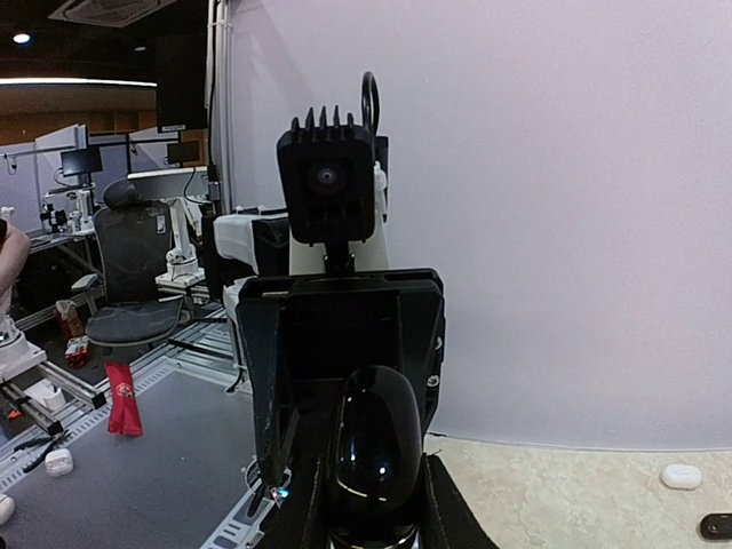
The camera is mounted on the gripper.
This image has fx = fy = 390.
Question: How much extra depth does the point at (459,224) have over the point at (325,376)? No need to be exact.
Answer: Something like 328 mm.

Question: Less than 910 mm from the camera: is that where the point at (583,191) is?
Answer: Yep

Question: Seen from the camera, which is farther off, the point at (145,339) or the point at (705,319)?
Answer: The point at (145,339) is farther.

